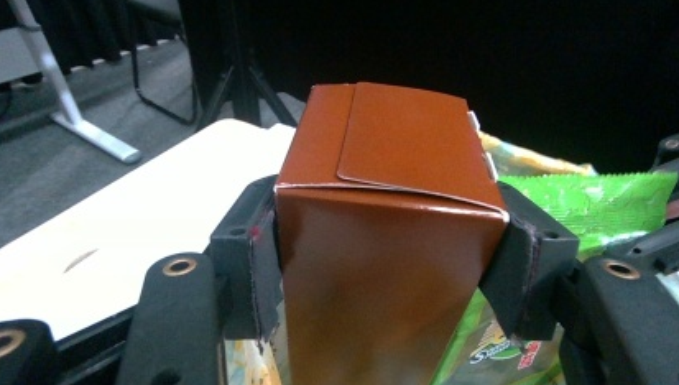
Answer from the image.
Between the point at <413, 310> and the point at <533, 252>, the one lying at greater depth is the point at <413, 310>.
The camera's distance to the point at <68, 53> is greater than its distance to the brown box at <382, 265> by 167 cm.
Of the point at <528, 315> and the point at <651, 27>, the one sitting further away is the point at <651, 27>.
In camera coordinates, the point at <586, 119> has a depth of 88 cm.
Looking through the camera, the point at <418, 186> is about 8 cm away.
From the brown box at <382, 265> to the point at <418, 186> it is 2 cm.
